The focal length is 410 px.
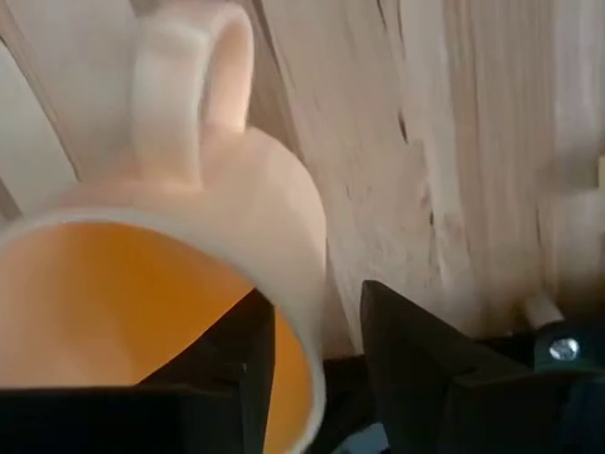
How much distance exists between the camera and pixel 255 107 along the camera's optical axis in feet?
0.50

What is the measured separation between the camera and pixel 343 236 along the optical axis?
0.578 feet

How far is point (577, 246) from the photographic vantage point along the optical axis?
0.554 ft

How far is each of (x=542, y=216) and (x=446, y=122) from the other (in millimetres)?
55

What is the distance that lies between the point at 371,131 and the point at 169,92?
94 mm

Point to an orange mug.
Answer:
(138, 278)

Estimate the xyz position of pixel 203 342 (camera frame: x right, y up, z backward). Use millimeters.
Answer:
(-17, -20, -70)

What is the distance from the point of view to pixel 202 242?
0.250 ft

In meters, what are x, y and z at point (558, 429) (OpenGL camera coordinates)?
(0.025, -0.020, -0.041)

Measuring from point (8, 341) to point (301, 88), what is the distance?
120mm

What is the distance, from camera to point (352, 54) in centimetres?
14.3

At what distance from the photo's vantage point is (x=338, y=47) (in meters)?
0.14

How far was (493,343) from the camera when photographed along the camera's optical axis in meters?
0.19

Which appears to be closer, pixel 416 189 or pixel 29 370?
pixel 29 370

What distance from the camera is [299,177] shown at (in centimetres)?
14.3

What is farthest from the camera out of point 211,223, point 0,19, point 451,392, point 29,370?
point 0,19

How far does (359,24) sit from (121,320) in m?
0.13

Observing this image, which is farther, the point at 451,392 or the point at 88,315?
the point at 88,315
